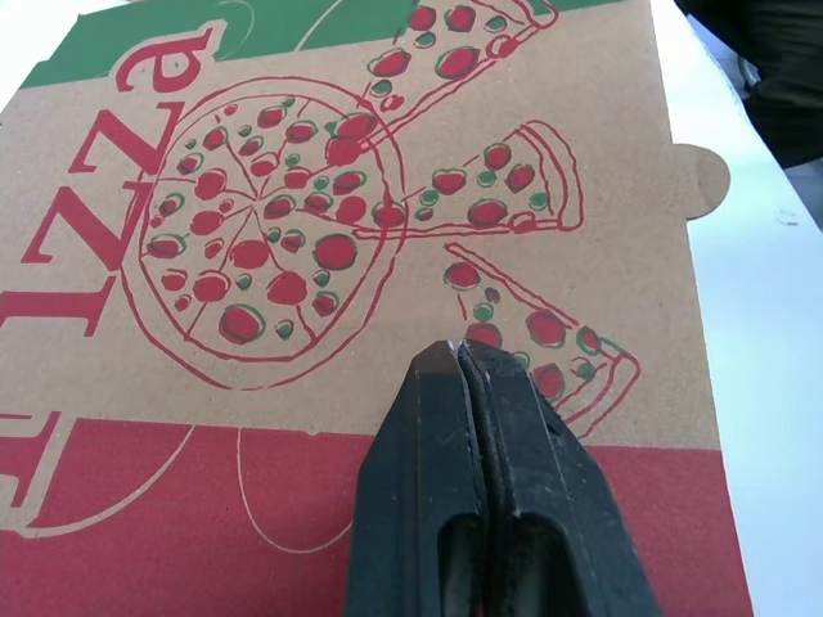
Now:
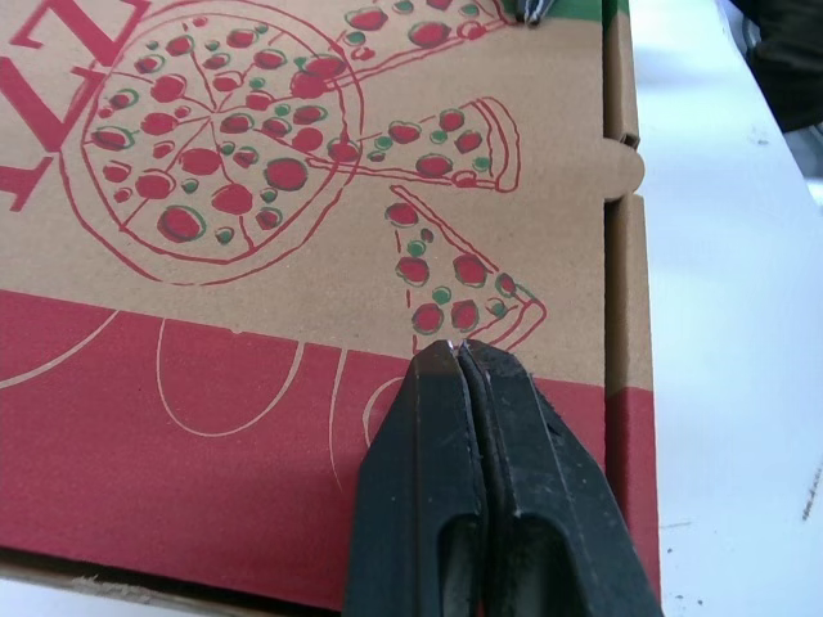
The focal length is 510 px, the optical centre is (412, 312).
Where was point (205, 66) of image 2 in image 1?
[241, 153]
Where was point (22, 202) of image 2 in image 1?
[94, 326]
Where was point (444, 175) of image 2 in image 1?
[499, 222]
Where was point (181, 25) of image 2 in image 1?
[214, 117]
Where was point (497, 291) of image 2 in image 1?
[579, 348]
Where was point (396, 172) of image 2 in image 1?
[448, 229]
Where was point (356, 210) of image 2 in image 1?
[413, 278]
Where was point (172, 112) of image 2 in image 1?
[217, 208]
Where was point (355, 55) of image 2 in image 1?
[384, 107]
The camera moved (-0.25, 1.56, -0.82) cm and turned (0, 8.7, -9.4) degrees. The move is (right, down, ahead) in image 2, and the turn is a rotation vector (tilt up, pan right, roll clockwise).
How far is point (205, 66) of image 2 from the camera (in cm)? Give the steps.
In image 1: (241, 153)
Lens distortion: small
Corrected for the turn = (241, 153) rotated by (0, -8.7, 9.4) degrees = (181, 109)
Disparity in y = 109 - 66 = 43 px
Pixels from centre = 109 - 312 = -203 px
Depth = (focal length · move down - pixels from centre · move ahead) / disparity = (510 · 1.56 - (-203) · (-0.82)) / 43 = (795.6 - 166.46) / 43 = 629.14 / 43 = 14.6 cm
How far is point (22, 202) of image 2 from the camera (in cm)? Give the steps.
In image 1: (94, 326)
Lens distortion: small
Corrected for the turn = (94, 326) rotated by (0, -8.7, 9.4) degrees = (-23, 263)
Disparity in y = 263 - 202 = 61 px
Pixels from centre = 263 - 312 = -49 px
Depth = (focal length · move down - pixels from centre · move ahead) / disparity = (510 · 1.56 - (-49) · (-0.82)) / 61 = (795.6 - 40.18) / 61 = 755.42 / 61 = 12.4 cm
